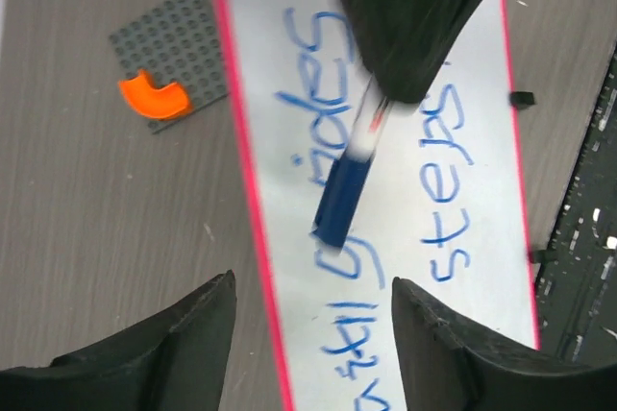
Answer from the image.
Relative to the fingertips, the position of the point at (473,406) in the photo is lower.
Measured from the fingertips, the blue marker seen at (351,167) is 0.043 meters away.
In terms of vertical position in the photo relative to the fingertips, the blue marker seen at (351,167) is further up.
